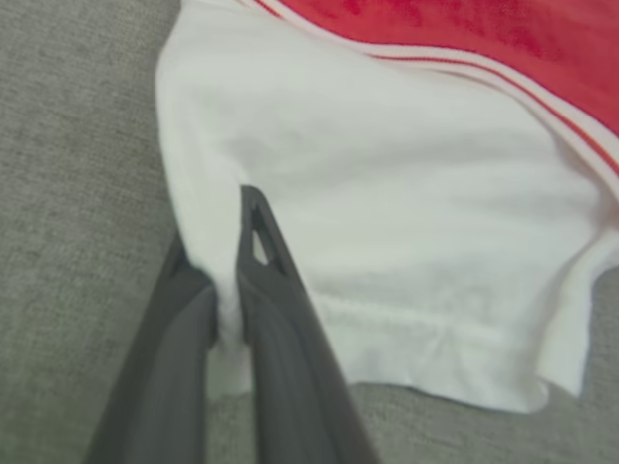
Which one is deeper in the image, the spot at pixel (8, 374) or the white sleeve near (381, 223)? the white sleeve near (381, 223)
